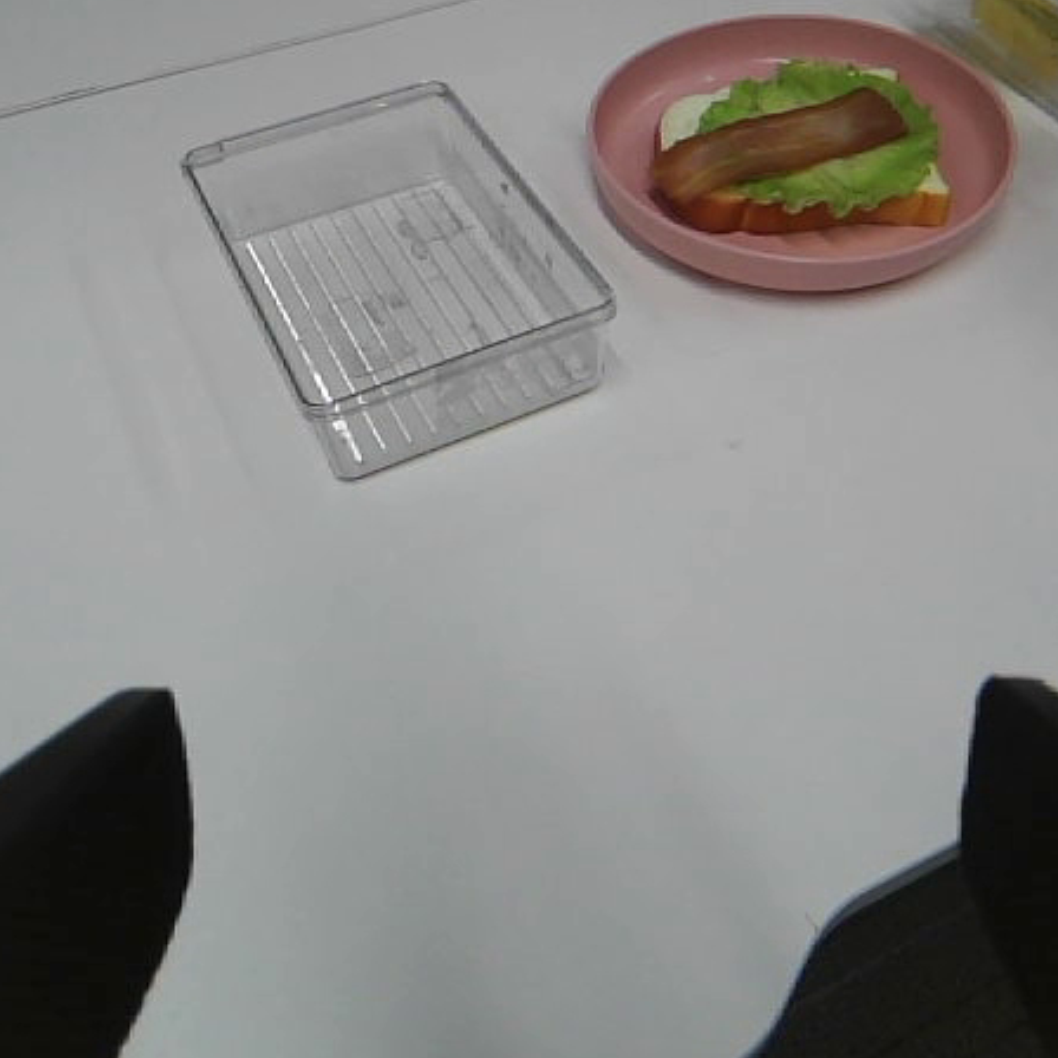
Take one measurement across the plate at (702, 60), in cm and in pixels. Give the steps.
True span ≈ 20.4 cm
Edges: (591, 152), (1014, 152)
Span in the image = 1014 − 591 = 423 px
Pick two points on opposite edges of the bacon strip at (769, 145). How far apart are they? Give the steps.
True span ≈ 12.1 cm
Edges: (655, 178), (895, 109)
Span in the image = √((895 − 655)² + (178 − 109)²) = 250 px
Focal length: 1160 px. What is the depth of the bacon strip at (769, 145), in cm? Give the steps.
Distance = focal length × true span ÷ span in the image = 1160 × 12.1 ÷ 250 = 56.1 cm
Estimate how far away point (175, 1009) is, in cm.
34.1
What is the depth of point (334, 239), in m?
0.575
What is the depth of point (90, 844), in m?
0.097
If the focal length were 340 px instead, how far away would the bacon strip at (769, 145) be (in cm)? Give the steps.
Distance = focal length × true span ÷ span in the image = 340 × 12.1 ÷ 250 = 16.5 cm
